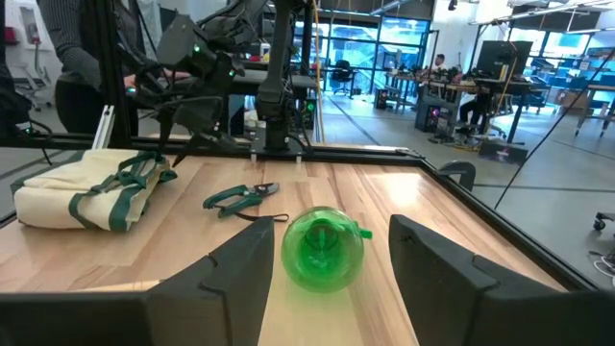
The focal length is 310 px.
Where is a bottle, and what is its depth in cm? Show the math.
Pixel: (322, 252)
Edges: (301, 286), (344, 213)
Apparent size = sqrt((344 - 301)**2 + (286 - 213)**2) = 85 px
True size ~ 9.1 cm
Distance = focal length * true size / apparent size = 310 * 9.1 / 85 = 33.2 cm
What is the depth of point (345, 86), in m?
5.53
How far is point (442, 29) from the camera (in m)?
5.28
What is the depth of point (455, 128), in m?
4.71
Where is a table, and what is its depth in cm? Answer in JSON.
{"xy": [216, 252], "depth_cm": 7.5}
